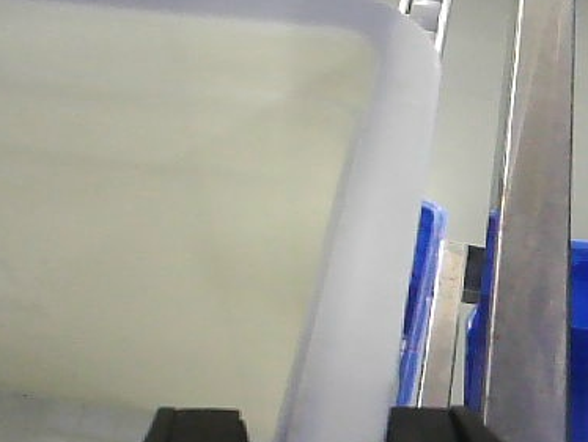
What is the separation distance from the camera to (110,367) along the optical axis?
1.072 ft

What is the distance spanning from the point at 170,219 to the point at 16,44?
0.067 metres

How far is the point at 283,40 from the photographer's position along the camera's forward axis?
0.191 m

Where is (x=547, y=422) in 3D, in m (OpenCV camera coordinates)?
(0.113, 0.090, 0.341)

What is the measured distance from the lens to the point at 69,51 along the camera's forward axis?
0.692 feet

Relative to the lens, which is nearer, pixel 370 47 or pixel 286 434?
pixel 286 434

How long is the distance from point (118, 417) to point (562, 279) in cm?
22.8

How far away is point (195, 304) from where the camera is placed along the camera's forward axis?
0.912 ft

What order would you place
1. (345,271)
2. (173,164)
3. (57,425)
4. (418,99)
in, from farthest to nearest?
(57,425), (173,164), (418,99), (345,271)

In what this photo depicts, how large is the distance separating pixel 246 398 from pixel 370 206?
7.59 inches

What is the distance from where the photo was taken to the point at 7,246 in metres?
0.278

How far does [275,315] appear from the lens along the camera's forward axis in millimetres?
277

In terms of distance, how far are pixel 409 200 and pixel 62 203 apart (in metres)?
0.137

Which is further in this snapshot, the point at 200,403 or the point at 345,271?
the point at 200,403

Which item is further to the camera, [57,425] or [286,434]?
[57,425]

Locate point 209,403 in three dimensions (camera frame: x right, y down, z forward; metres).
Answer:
(-0.036, 0.079, 0.332)

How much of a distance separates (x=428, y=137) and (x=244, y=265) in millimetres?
103

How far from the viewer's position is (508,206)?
0.424 metres

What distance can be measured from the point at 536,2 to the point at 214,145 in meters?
0.400

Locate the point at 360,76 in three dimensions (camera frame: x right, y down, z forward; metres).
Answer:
(0.017, -0.036, 0.191)

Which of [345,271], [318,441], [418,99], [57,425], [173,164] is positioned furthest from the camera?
[57,425]

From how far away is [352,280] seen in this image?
0.137 metres

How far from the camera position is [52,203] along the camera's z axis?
0.254m
